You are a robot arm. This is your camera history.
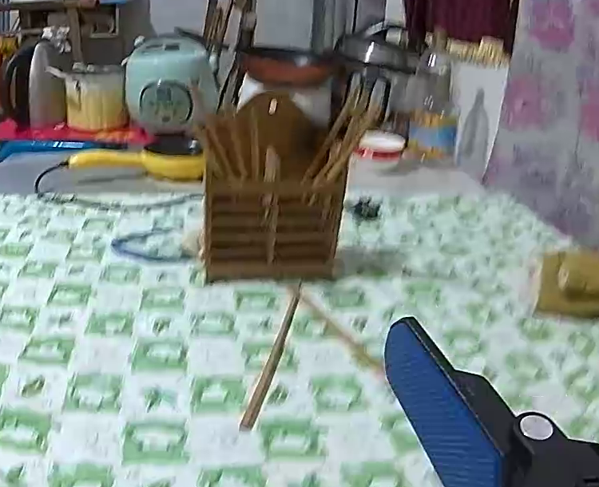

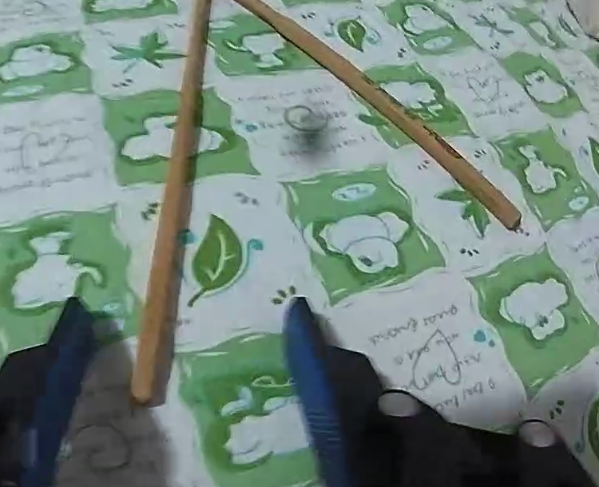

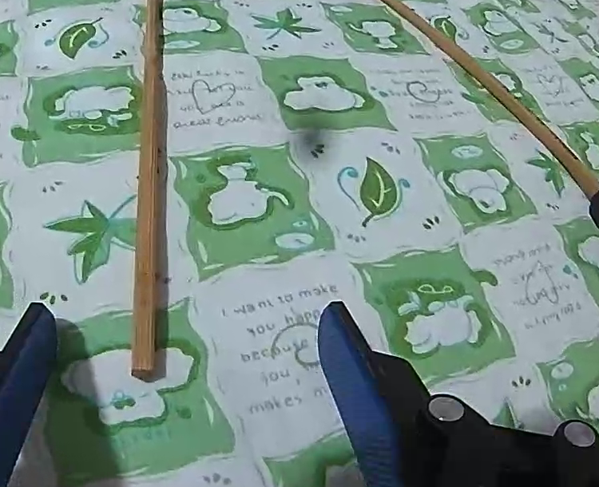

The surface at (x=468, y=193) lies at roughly 18cm from the camera.
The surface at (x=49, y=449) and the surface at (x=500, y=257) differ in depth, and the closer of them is the surface at (x=49, y=449).
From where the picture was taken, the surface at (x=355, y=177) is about 17cm away.
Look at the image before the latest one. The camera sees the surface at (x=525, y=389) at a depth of 14cm.
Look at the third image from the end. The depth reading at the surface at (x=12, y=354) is 35cm.
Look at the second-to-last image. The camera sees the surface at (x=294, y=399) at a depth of 12cm.
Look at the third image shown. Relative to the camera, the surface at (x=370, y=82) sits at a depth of 20cm.
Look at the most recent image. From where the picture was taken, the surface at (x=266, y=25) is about 21cm away.
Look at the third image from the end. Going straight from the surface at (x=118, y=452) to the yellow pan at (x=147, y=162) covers 62cm.
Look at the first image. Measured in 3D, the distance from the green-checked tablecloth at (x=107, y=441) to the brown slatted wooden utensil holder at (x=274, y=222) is 28cm.
